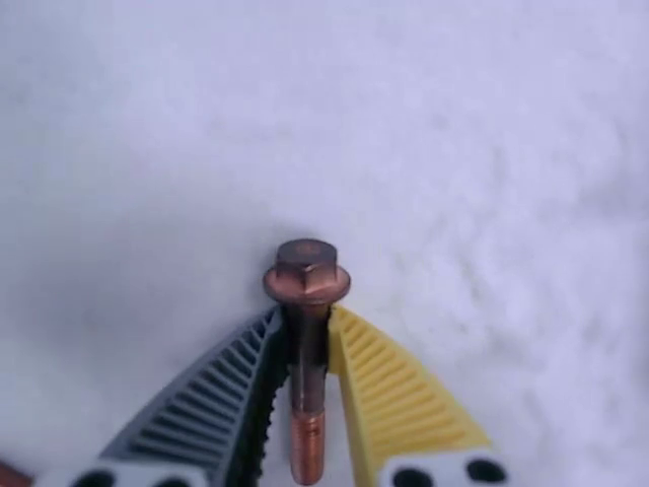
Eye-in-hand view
Measured point to point, the copper bolt at pixel column 306, row 279 and pixel column 569, row 82 are 0.09m apart.
Measured point to point, pixel column 634, row 439 and pixel column 634, row 144 are 0.10m apart.
Measured point to point, pixel column 604, row 273 and pixel column 128, row 373 are 0.15m apart.
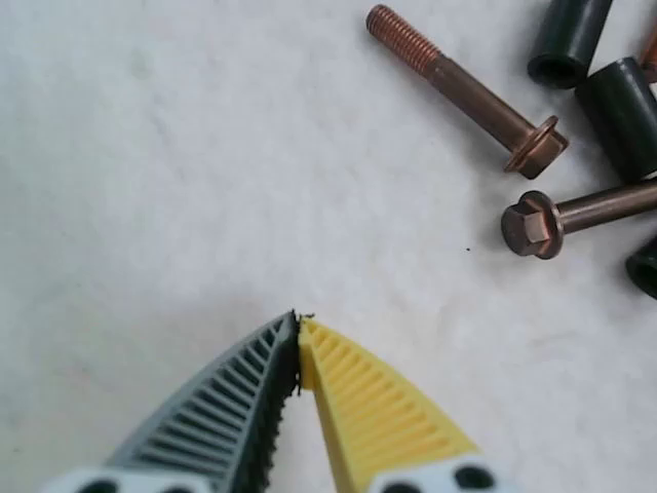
Measured point to point, pixel column 416, row 188 and the full-length bolt at pixel column 467, row 89 are 0.03m apart.
Measured point to point, pixel column 313, row 231 and pixel column 151, row 188 are 0.06m apart.
Measured point to point, pixel column 219, row 301 and pixel column 528, row 312 are 0.10m apart.
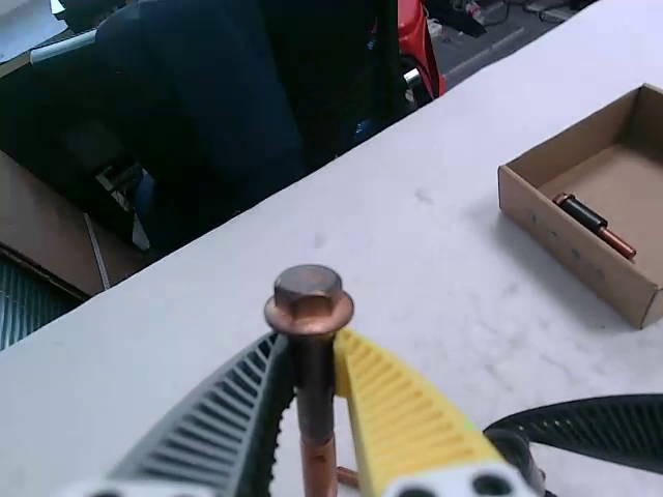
Measured point to point, pixel column 372, row 266 and pixel column 313, row 396 are 0.32m apart.
Measured point to point, pixel column 603, row 98 and pixel column 36, row 128 are 2.06m apart.
Measured point to point, pixel column 543, row 462 and pixel column 19, row 173 are 2.04m apart.
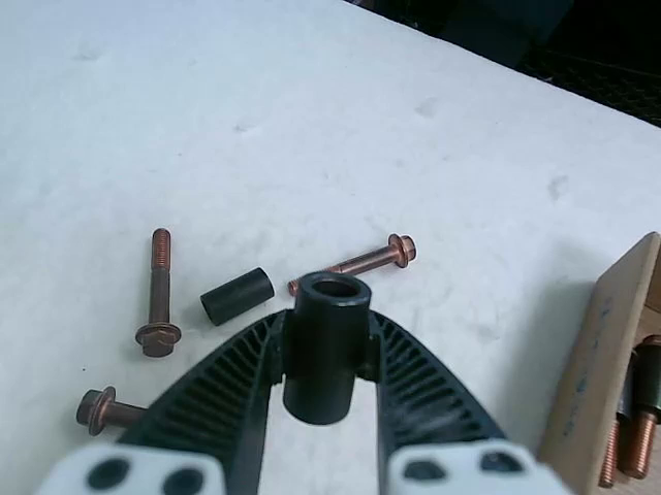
Measured point to point, the upright black sleeve at pixel column 329, row 347 and pixel column 584, row 408 are 0.15m apart.
Measured point to point, pixel column 572, row 246 and pixel column 451, row 481 are 0.29m apart.
Measured point to point, pixel column 120, row 267 and pixel column 496, row 206 are 0.25m apart.
